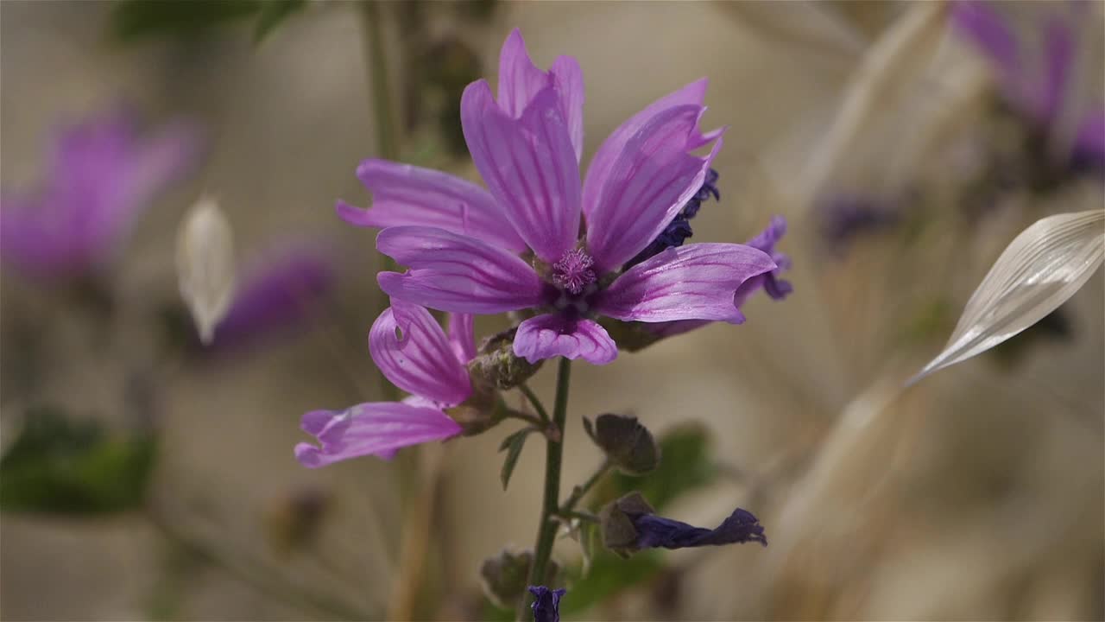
<question>Of the two, the point at (788, 23) and the purple veined petal at (430, 204), which one is farther back?
Options: the point at (788, 23) | the purple veined petal at (430, 204)</question>
<answer>the point at (788, 23)</answer>
<question>Of the two, the dark purple bud at (670, 532) and the white dried petal-like husk at (205, 266), which one is farther back?
Options: the white dried petal-like husk | the dark purple bud</question>
<answer>the white dried petal-like husk</answer>
<question>Under 20 centimeters from the camera, the green stem at (549, 486)?
Options: No | Yes</question>
<answer>Yes</answer>
<question>Where along the depth axis is the point at (350, 441), counting from the camera?
Options: 16.5 centimeters | 35.2 centimeters</question>
<answer>16.5 centimeters</answer>
